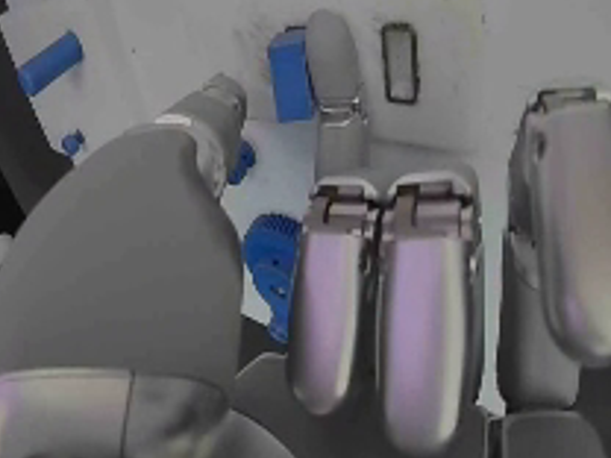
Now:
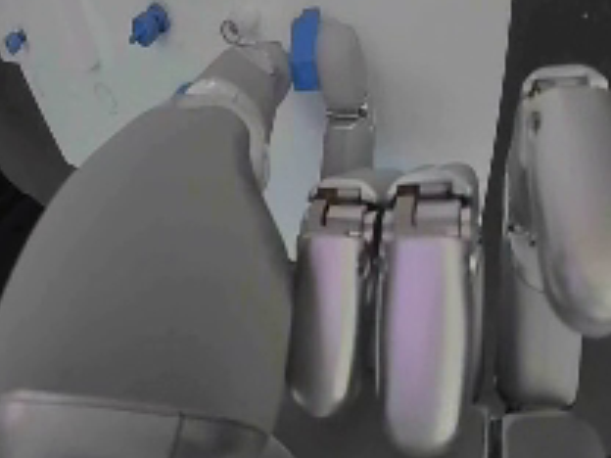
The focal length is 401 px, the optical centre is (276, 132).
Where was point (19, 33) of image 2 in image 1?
[77, 135]
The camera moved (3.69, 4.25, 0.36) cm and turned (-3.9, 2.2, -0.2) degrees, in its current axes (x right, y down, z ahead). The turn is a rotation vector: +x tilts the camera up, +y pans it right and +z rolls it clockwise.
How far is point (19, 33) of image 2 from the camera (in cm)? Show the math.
In image 1: (77, 135)
Lens distortion: too large to triangulate
Depth by eye ≈ 24.0 cm
